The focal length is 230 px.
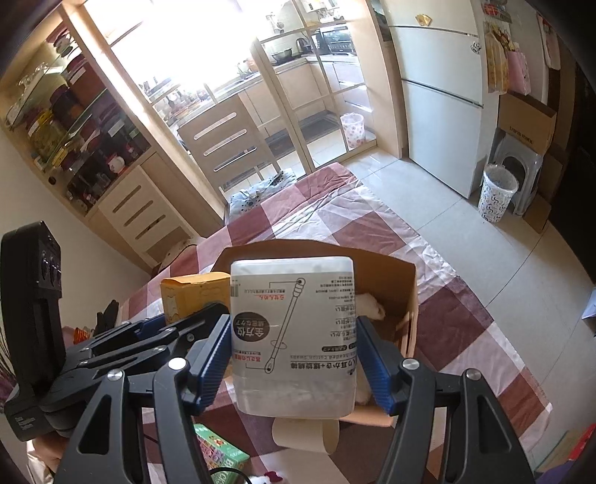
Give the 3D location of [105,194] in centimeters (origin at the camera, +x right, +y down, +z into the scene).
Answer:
(-98.0, -32.8, 86.7)

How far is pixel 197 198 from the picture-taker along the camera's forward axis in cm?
117.0

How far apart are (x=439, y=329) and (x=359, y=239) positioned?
21.8 cm

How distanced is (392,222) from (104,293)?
135.7 centimetres

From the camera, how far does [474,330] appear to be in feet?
0.844

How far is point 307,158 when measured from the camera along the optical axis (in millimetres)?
1568

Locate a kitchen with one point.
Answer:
(298, 52)

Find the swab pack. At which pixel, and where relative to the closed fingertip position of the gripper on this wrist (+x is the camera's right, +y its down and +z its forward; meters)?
(292, 335), offset (-0.001, -0.002, -0.033)

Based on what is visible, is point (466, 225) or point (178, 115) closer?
point (466, 225)

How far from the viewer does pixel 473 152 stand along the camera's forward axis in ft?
2.843

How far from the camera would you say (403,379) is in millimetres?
70

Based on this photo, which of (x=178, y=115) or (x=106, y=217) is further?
(x=178, y=115)

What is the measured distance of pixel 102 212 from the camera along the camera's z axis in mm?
892

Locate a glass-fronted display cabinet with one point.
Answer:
(70, 123)

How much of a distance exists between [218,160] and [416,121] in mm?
1246

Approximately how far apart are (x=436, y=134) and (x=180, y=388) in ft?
5.140

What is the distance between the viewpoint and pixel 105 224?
974mm

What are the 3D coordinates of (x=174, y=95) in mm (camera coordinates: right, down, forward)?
(-1330, -1811, 1820)

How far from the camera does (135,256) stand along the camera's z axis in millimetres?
1213

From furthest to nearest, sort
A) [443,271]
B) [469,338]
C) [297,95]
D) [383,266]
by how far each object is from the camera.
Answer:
[297,95] > [443,271] > [469,338] > [383,266]
